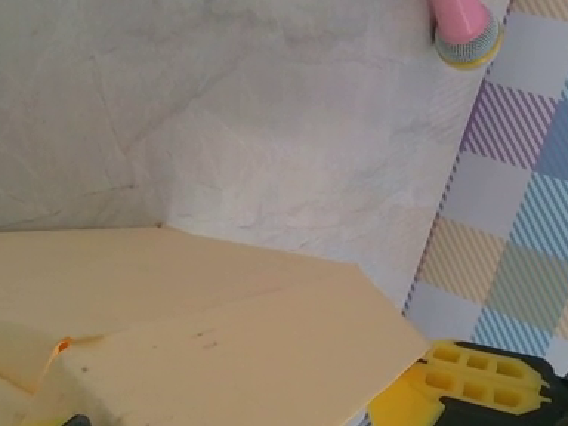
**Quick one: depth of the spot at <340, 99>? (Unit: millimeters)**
The camera is 378 mm from the spot at <340, 99>.

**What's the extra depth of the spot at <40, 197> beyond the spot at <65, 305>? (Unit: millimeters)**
84 mm, approximately.

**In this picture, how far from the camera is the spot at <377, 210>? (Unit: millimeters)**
I'd say 505 mm.

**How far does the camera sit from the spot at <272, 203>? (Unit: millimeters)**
Roughly 350 mm from the viewpoint.

